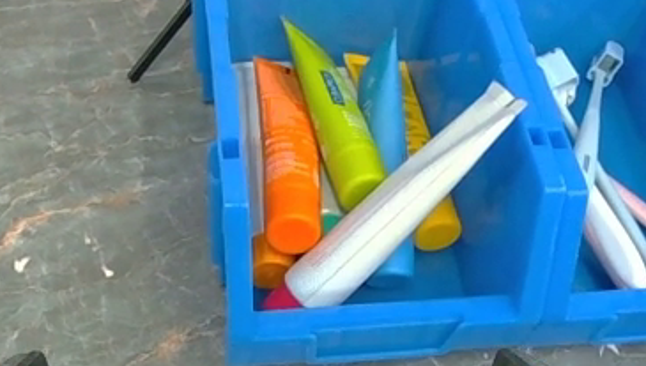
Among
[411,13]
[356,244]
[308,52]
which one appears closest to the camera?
[356,244]

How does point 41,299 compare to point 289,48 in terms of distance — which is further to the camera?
point 289,48

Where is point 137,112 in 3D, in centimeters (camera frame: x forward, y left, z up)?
(48.6, 11.8, 4.4)

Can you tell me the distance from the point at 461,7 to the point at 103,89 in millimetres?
226

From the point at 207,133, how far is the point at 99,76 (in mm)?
83

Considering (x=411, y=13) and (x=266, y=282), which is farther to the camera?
(x=411, y=13)

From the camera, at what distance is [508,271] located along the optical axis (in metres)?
0.38

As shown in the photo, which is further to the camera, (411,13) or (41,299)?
(411,13)

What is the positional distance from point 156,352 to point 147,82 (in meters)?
0.19

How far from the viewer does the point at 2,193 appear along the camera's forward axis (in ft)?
1.43

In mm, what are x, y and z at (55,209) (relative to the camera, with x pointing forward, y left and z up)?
(434, 154, -15)

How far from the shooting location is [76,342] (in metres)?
0.39

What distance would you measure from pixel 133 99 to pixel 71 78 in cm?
4.4

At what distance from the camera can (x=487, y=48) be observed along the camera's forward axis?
1.333 feet

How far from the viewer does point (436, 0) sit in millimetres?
472

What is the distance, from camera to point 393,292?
0.42 metres

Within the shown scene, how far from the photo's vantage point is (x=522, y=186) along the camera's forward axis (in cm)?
36.5

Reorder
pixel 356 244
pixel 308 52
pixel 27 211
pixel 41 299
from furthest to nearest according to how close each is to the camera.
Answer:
1. pixel 308 52
2. pixel 27 211
3. pixel 41 299
4. pixel 356 244

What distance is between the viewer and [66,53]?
0.51 meters

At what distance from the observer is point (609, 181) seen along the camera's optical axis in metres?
0.47

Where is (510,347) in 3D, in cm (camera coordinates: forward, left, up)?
(41.7, -10.2, -9.0)

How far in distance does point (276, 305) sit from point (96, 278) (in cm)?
10.4
